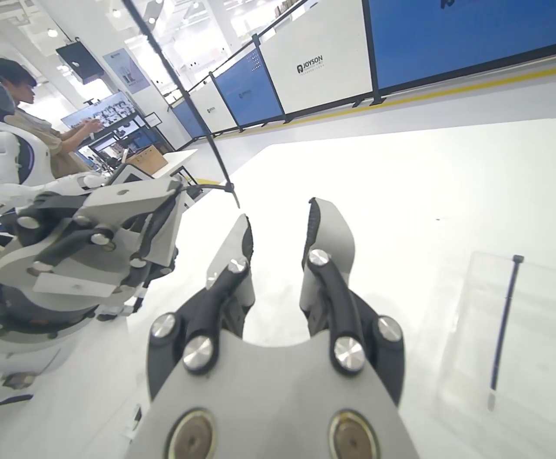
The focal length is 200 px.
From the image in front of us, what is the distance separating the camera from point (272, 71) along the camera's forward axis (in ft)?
8.095

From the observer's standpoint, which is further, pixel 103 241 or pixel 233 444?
pixel 103 241

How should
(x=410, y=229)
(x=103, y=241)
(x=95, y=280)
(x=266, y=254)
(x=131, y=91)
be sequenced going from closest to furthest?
(x=103, y=241) < (x=95, y=280) < (x=410, y=229) < (x=266, y=254) < (x=131, y=91)

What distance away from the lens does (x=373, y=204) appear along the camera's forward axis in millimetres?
295

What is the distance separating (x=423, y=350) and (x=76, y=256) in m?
0.265

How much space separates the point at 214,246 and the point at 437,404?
1.197 ft

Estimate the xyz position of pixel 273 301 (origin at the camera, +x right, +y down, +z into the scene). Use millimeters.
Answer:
(-22, 111, 252)

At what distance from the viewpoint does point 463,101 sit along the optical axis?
1520mm

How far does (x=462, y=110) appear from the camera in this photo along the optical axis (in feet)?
4.749

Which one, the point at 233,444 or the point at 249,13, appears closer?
the point at 233,444

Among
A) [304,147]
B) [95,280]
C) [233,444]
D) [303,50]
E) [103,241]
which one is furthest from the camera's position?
[303,50]

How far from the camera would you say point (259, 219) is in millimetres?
394

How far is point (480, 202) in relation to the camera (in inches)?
8.95

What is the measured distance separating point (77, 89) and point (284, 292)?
5131 mm

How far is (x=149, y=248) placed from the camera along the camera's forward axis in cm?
11.5

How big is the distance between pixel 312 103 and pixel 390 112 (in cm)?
102.9

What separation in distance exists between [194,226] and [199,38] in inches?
201.08

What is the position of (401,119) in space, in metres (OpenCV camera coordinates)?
(0.989, -0.862, 1.715)

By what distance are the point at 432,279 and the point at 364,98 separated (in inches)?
97.63

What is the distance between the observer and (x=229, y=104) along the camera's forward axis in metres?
3.311

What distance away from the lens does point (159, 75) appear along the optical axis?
3635mm

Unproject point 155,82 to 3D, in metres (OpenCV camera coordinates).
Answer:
(-2.490, -2.470, 3.579)

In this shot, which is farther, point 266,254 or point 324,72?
point 324,72
